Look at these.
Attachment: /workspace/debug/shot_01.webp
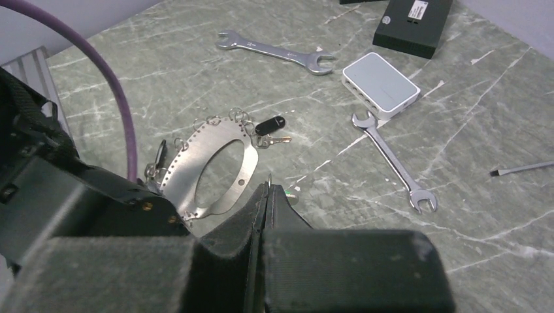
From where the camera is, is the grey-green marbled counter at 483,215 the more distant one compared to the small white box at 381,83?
no
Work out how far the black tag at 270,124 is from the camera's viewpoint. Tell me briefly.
Depth: 43.5 centimetres.
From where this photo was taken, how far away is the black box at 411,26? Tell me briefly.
It's roughly 46.7 centimetres from the lens.
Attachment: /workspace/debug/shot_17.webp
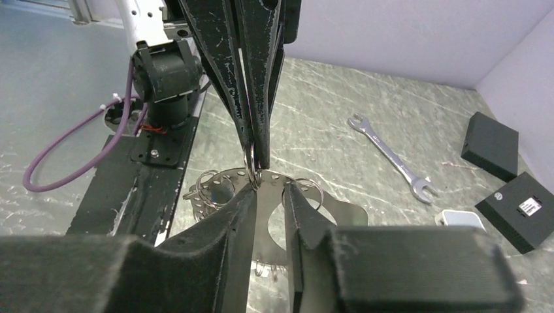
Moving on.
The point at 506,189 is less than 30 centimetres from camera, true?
no
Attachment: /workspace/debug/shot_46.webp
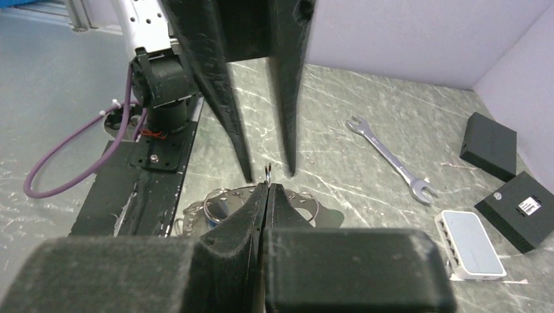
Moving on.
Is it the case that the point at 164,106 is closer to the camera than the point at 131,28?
no
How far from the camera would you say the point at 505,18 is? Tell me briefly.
Approximately 65.1 centimetres.
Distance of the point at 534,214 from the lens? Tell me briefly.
Approximately 49.6 centimetres.
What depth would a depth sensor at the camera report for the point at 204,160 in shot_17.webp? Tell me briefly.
The camera is 46.2 centimetres from the point at 204,160 in shot_17.webp.
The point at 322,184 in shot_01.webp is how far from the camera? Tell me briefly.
39.0 centimetres from the camera.
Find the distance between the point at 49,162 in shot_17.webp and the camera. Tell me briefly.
It's roughly 40.2 centimetres from the lens.
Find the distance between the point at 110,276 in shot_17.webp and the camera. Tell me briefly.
Roughly 3.1 centimetres from the viewpoint.
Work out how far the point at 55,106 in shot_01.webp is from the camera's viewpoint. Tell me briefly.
Its depth is about 49.2 centimetres.
